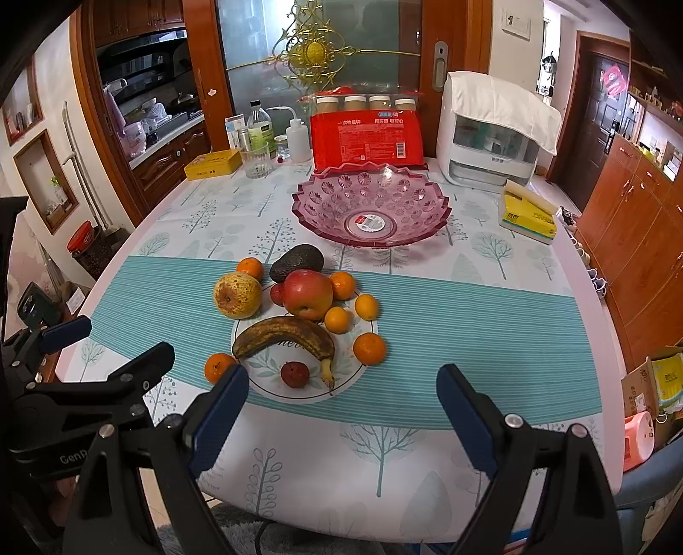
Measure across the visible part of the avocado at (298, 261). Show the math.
Physical span: about 8.1 cm
Opposite edges: (269, 270), (322, 254)
Span in pixels = sqrt((322 - 269)^2 + (270 - 254)^2) = 55 px
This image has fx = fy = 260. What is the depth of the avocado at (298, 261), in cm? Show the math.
Distance = focal length * physical span / span in pixels = 260 * 8.1 / 55 = 38.3 cm
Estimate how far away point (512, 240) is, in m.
0.45
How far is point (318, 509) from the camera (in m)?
0.21
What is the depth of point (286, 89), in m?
0.61
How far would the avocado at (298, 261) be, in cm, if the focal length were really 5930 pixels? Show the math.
Distance = focal length * physical span / span in pixels = 5930 * 8.1 / 55 = 873.3 cm
